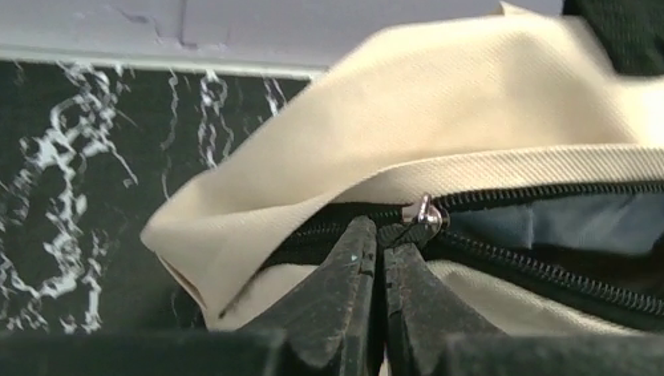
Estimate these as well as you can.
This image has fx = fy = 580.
Estimate the camera's range to point x=631, y=98. Answer in centimeters. A rough figure will do. Leave out the unit.
16
Estimate the camera's range to point x=595, y=19. Answer in centimeters. A rough figure will do. Leave out the unit.
16
Estimate the camera's range to point x=93, y=118. Answer in centimeters. A rough figure will do. Leave out the unit.
53
Estimate the camera's range to point x=130, y=24. Answer in centimeters. A rough figure will do. Leave out the unit.
55
Estimate the camera's range to point x=365, y=104. Answer in centimeters. A rough figure will do. Leave out the unit.
16
Estimate the camera's range to point x=343, y=75. Answer in centimeters. A rough figure will do. Leave out the unit.
16
